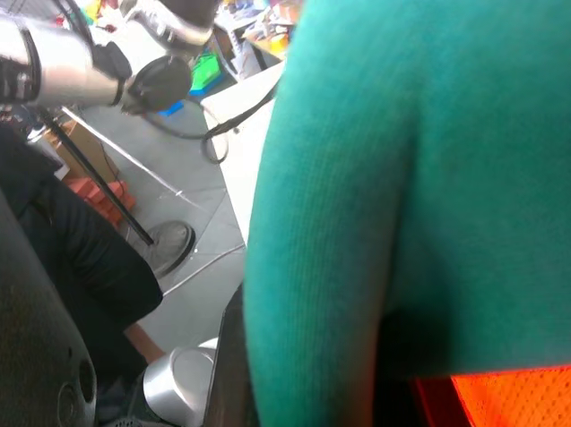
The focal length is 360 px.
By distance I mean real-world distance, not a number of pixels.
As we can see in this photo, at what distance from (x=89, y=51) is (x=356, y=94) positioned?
1.009 feet

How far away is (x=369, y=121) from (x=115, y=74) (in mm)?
308

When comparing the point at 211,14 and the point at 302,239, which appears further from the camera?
the point at 211,14

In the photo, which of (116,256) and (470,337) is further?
(116,256)

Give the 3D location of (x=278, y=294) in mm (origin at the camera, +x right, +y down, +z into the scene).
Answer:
(-1, 13, 55)

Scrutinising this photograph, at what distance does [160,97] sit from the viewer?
320 millimetres

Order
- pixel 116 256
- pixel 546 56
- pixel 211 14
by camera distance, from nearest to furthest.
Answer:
pixel 546 56 < pixel 211 14 < pixel 116 256

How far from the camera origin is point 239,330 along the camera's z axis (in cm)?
6.5

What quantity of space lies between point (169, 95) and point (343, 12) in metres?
0.30

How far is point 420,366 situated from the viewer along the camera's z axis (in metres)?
0.06

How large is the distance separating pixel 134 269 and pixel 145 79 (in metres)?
0.60

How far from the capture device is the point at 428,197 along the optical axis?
2.19 inches

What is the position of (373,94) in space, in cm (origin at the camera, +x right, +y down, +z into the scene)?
(1.3, -1.7, 5.2)

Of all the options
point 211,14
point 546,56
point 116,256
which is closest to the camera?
point 546,56

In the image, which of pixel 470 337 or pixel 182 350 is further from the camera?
pixel 182 350

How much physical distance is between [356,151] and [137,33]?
0.31m

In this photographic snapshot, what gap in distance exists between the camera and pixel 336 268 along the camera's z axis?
53mm

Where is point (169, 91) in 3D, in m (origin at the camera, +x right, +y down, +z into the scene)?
(-0.106, -0.112, 0.321)

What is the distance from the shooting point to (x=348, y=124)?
0.05 metres

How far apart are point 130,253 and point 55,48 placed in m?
0.61

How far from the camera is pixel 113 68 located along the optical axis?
29.3 cm

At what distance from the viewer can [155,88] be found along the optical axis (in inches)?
12.33

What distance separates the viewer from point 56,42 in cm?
26.7
